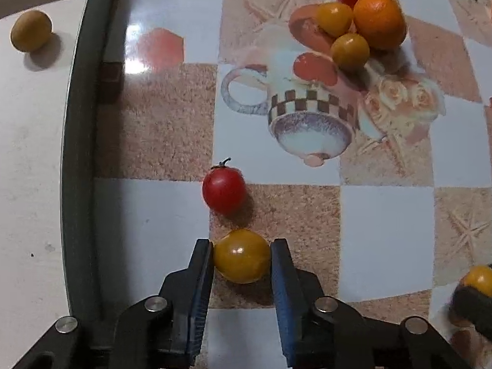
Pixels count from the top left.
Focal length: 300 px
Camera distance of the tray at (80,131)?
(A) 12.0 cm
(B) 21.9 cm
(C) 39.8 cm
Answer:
A
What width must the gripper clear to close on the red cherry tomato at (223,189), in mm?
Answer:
20 mm
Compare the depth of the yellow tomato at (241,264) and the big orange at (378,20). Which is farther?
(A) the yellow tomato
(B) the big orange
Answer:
B
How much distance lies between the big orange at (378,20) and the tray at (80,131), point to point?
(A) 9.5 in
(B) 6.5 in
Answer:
B
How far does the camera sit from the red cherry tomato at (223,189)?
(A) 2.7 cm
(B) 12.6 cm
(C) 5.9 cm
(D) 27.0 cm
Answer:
B
